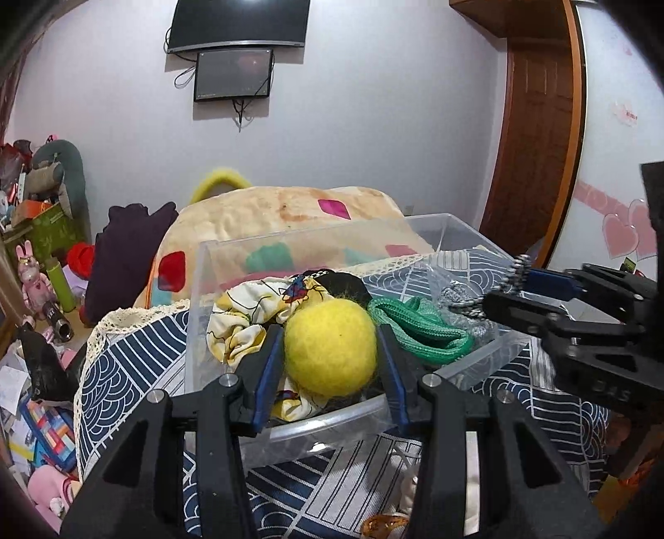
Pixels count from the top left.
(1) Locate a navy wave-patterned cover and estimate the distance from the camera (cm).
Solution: x=125, y=364, 15.9 cm
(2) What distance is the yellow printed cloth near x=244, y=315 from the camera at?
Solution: ~13.5 cm
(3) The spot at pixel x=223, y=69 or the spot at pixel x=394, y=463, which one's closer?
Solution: the spot at pixel x=394, y=463
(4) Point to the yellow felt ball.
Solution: x=330, y=346
